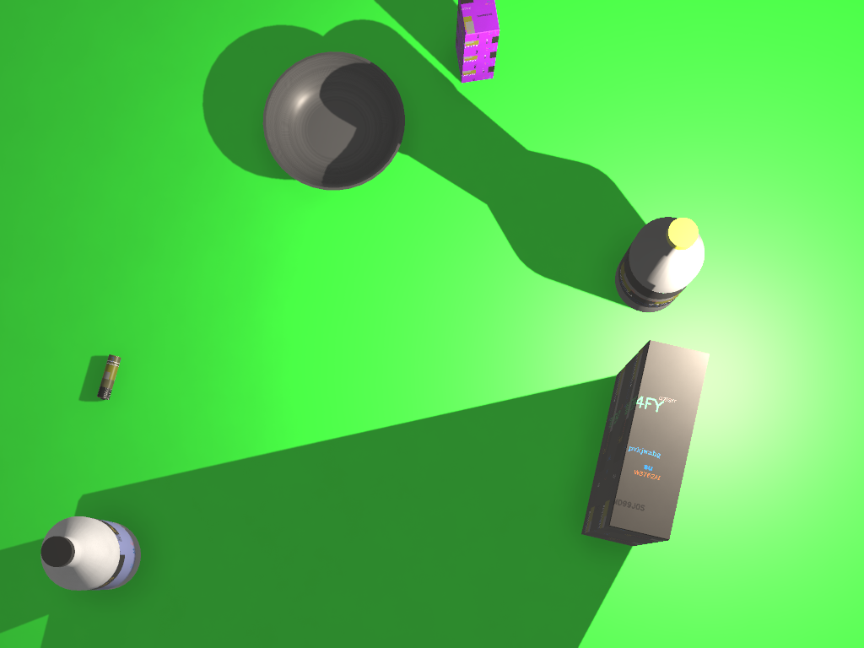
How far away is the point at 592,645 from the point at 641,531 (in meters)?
0.34

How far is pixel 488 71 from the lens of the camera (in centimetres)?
219.2

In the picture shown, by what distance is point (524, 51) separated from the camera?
2.23 m

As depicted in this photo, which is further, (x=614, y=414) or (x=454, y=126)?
(x=454, y=126)

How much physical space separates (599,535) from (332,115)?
1.887ft

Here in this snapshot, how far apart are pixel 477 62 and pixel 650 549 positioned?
582 millimetres

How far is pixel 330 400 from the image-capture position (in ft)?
7.14

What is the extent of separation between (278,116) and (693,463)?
0.62 metres

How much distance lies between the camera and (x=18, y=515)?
7.080ft

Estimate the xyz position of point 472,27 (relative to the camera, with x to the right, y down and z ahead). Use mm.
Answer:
(43, -315, 2033)

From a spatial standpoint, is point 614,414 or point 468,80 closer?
point 614,414

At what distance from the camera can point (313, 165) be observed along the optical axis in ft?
7.23

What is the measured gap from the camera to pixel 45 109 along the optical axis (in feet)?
7.29

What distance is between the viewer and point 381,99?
7.231 feet

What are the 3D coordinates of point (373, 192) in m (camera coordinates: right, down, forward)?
(-0.068, -0.152, 2.209)

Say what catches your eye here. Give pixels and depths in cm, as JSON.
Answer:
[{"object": "bowl", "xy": [333, 121], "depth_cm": 221.6}]

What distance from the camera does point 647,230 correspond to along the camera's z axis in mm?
2000
